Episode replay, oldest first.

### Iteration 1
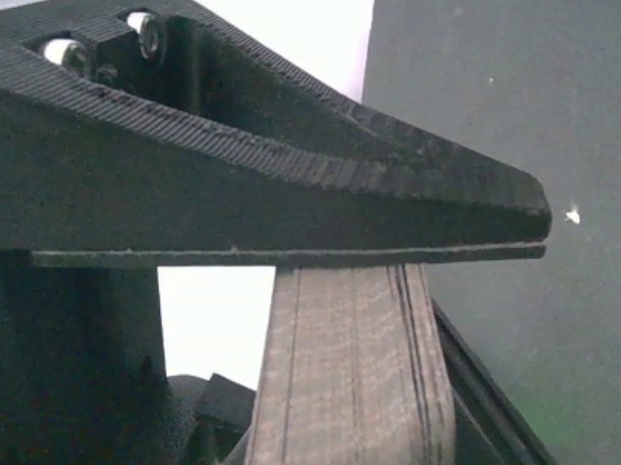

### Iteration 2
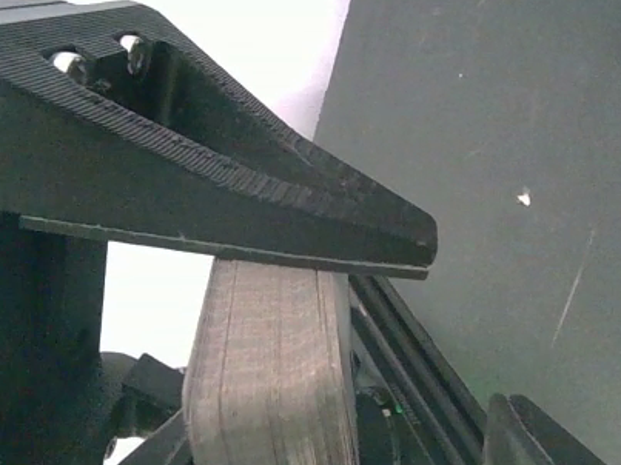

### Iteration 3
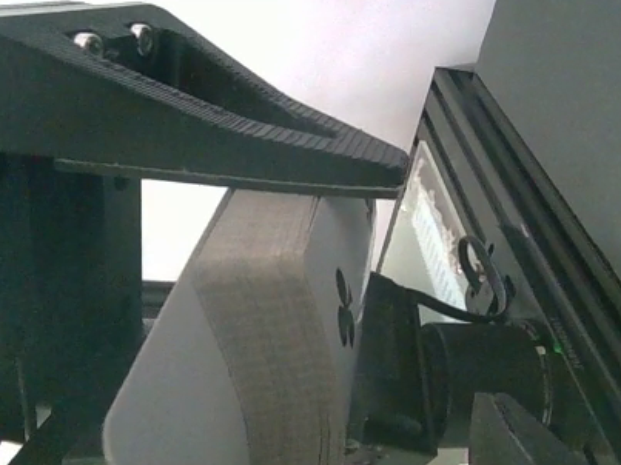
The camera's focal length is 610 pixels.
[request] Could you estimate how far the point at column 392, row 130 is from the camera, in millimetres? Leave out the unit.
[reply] 575
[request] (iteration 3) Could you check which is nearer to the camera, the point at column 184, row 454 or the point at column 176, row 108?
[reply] point at column 184, row 454
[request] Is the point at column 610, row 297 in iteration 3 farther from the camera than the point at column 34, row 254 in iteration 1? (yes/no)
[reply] Yes.
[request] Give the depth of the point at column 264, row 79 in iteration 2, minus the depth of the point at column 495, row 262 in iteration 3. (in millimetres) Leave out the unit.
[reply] 192
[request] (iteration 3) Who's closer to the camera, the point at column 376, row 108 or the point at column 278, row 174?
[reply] point at column 278, row 174
